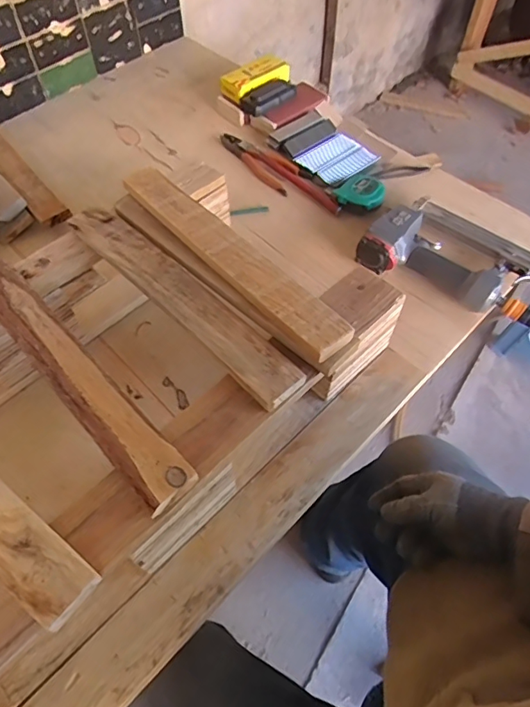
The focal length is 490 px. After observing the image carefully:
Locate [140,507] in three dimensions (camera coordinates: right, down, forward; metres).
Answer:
(-0.106, 0.131, 0.416)

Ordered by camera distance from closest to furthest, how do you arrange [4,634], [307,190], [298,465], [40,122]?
[4,634]
[298,465]
[307,190]
[40,122]

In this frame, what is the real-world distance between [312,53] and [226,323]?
124.3cm

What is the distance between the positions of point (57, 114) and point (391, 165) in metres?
0.630

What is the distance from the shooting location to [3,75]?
849mm

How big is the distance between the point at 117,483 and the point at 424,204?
596 millimetres

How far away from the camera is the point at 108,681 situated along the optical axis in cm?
43.5

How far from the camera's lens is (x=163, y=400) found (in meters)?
0.614

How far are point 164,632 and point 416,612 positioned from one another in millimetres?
260

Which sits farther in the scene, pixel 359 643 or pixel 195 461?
pixel 359 643

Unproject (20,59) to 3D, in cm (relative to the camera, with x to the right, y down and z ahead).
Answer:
(-43.5, -52.2, 85.2)

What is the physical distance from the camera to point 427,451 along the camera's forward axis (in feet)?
2.268

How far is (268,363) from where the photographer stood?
47.9 cm

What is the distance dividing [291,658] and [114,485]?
2.483 ft

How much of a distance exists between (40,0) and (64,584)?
93.9 centimetres

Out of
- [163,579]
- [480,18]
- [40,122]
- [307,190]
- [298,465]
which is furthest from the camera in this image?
[480,18]

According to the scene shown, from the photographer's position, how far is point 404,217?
2.294 ft

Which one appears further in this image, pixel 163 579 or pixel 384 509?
pixel 384 509

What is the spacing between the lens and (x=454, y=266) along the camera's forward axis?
26.82 inches

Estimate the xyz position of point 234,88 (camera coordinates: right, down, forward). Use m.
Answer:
(-0.053, -0.471, 0.855)

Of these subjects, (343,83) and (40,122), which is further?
(343,83)

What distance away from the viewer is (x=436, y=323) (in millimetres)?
670

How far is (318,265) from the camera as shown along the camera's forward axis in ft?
2.391
